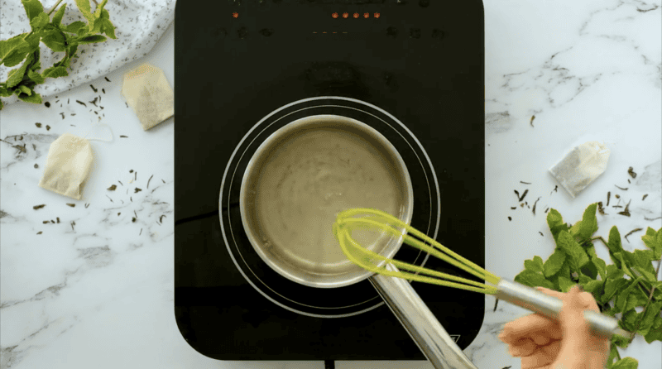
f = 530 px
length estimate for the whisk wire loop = 14.0 cm.
